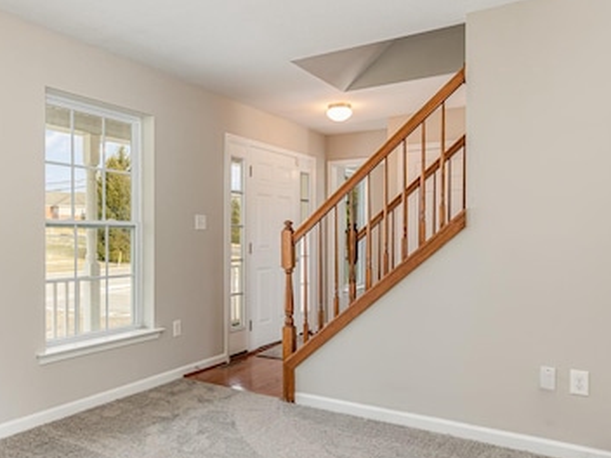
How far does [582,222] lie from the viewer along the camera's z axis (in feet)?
9.01

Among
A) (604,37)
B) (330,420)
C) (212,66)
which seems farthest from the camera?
(212,66)

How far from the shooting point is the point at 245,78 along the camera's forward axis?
415cm

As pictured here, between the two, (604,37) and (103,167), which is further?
(103,167)

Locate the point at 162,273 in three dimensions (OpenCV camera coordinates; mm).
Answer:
(-1106, 341, 3938)

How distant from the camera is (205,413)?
10.7 ft

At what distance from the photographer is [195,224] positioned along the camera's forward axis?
4290 mm

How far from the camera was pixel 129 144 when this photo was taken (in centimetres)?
382

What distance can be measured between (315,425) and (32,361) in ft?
5.65

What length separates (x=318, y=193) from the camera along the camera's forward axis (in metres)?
6.18

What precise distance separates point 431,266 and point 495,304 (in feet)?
1.32

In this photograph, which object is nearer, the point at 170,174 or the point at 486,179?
the point at 486,179

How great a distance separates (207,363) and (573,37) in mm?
3433

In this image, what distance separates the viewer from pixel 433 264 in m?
3.11

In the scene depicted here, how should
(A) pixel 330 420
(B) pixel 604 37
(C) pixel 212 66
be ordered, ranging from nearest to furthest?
(B) pixel 604 37, (A) pixel 330 420, (C) pixel 212 66

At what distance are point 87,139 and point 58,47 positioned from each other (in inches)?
23.8

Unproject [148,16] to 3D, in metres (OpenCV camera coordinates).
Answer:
(-0.91, -1.21, 2.97)

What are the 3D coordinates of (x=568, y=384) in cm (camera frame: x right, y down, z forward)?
(133, 80, 276)

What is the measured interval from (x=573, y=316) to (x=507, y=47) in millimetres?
1462

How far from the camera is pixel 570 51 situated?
279 centimetres

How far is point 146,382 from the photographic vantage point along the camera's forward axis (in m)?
3.75

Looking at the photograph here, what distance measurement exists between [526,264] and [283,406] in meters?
1.73
